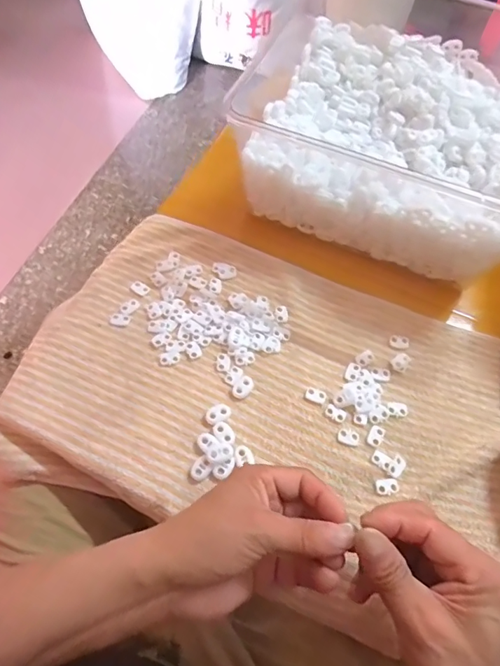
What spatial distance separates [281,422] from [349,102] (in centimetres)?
35.9

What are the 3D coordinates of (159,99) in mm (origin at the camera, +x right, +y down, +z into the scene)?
(-293, -755, 1419)

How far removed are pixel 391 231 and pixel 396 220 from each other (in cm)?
1.6

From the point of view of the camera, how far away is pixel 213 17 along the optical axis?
4.329ft

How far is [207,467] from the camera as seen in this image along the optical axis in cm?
36.5

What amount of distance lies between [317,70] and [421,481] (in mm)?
456

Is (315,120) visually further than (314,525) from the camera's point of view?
Yes

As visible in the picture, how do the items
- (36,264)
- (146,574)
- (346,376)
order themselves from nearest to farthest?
(146,574) → (346,376) → (36,264)

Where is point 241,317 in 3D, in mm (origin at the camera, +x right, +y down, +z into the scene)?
(-8, -15, 430)

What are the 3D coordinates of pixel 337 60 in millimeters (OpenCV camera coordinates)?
(101, -314, 505)

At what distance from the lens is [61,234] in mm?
1117

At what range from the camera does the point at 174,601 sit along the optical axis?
26.8 centimetres

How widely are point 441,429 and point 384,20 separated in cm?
134.1

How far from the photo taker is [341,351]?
432 mm

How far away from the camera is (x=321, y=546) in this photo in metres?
0.268

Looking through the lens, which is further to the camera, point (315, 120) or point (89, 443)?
point (315, 120)

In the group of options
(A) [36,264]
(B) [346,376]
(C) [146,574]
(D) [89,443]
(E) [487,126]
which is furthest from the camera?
(A) [36,264]

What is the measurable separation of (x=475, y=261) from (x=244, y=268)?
222 millimetres

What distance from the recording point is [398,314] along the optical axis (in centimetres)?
44.1

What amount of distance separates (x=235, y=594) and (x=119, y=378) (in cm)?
20.8

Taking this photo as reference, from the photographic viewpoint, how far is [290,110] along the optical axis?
1.558ft

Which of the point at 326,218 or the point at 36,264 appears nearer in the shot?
the point at 326,218

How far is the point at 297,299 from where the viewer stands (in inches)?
17.83
